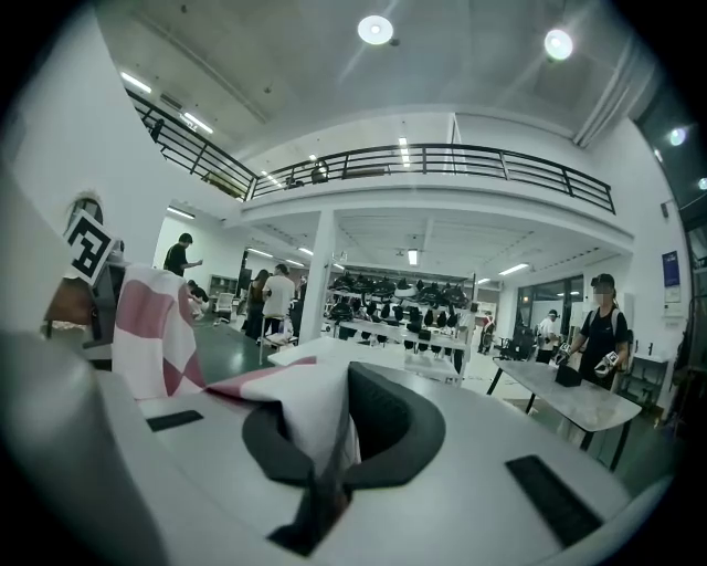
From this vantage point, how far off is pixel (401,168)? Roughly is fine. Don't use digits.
Eight feet.
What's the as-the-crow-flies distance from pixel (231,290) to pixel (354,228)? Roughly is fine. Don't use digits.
Thirteen feet.
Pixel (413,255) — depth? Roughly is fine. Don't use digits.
Twelve feet.
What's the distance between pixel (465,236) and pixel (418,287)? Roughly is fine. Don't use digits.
Five feet.
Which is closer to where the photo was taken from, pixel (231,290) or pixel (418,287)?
Pixel (418,287).
